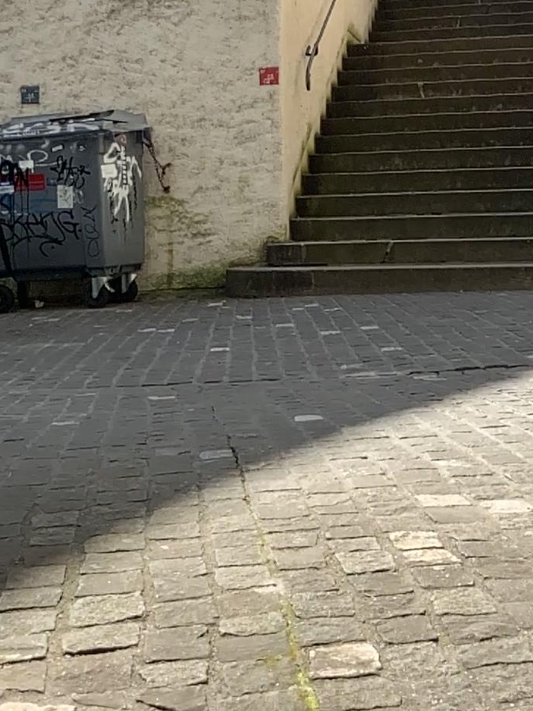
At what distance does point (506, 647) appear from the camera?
1.67 m

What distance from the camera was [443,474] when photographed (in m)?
2.61

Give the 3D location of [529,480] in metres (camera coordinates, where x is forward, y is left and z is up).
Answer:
(2.54, -0.54, -0.26)

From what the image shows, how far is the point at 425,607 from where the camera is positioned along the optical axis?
1831 millimetres

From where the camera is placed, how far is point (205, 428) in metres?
3.29

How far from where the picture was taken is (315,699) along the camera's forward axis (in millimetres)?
1542

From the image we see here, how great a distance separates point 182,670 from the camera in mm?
1653

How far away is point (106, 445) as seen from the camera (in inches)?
123

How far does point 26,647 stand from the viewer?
176cm

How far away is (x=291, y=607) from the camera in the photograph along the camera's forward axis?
1.86 m
